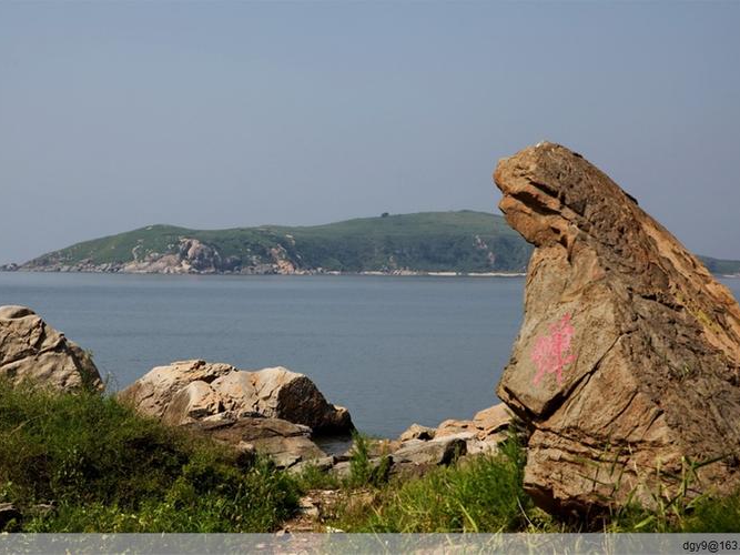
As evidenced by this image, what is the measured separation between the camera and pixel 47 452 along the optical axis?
34.7ft

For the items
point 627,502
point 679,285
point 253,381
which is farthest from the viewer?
point 253,381

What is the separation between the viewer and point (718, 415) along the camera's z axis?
857 centimetres

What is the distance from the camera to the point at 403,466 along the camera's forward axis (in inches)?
515

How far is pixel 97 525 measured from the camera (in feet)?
31.5

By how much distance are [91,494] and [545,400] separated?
15.7ft

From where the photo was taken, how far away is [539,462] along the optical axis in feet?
28.9

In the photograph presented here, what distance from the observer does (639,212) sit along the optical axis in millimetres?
10799

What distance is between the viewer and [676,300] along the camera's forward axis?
31.6ft

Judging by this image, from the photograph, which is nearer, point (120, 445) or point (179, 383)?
point (120, 445)

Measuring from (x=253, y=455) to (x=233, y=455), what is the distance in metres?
0.71

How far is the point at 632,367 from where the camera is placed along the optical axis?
8.58 metres

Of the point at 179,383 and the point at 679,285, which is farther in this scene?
the point at 179,383

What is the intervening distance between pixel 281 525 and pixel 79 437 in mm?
2386

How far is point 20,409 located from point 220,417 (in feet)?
33.7

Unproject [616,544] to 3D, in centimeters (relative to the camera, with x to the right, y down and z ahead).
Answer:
(199, 216, 814)

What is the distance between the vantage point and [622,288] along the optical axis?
30.3 ft

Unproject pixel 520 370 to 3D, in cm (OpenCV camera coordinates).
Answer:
(139, 85, 923)

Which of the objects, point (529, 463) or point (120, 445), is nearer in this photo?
point (529, 463)

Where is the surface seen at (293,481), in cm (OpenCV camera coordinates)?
(-96, 255, 1255)

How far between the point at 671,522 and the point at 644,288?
2320 mm

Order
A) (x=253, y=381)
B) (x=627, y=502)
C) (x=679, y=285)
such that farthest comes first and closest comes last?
1. (x=253, y=381)
2. (x=679, y=285)
3. (x=627, y=502)

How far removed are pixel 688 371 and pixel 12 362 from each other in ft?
41.2
